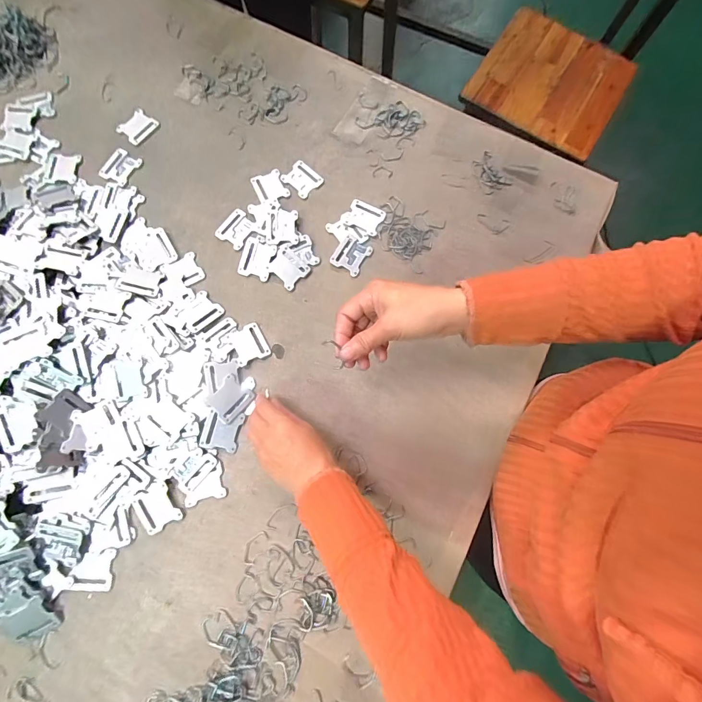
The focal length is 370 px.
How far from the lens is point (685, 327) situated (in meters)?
0.303

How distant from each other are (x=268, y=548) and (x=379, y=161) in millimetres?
552

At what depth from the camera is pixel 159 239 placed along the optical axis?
519mm

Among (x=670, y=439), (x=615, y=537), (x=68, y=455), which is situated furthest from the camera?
(x=68, y=455)

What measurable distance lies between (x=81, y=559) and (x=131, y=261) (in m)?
0.370

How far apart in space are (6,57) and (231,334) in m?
0.572

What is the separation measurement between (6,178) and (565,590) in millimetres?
808

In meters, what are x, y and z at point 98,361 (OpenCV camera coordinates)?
(-0.314, 0.013, 0.465)

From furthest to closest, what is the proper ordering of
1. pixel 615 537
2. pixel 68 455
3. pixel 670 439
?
pixel 68 455
pixel 615 537
pixel 670 439

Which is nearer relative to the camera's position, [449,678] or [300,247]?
[449,678]

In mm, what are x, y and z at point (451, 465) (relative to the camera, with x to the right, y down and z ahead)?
(126, 144, 471)

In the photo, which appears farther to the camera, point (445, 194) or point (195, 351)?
point (445, 194)

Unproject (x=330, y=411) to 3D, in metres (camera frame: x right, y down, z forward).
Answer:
(-0.027, 0.077, 0.476)

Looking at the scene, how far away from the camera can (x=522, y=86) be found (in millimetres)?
823

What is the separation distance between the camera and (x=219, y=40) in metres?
0.611

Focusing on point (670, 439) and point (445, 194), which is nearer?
point (670, 439)

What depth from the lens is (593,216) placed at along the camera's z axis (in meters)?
0.554

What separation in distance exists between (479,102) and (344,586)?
0.931 metres

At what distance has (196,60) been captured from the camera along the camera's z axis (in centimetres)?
58.4

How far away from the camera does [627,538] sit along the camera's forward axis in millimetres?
194

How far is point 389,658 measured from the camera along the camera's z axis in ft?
0.849

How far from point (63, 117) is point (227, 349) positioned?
0.450 m

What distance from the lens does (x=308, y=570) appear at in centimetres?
43.7
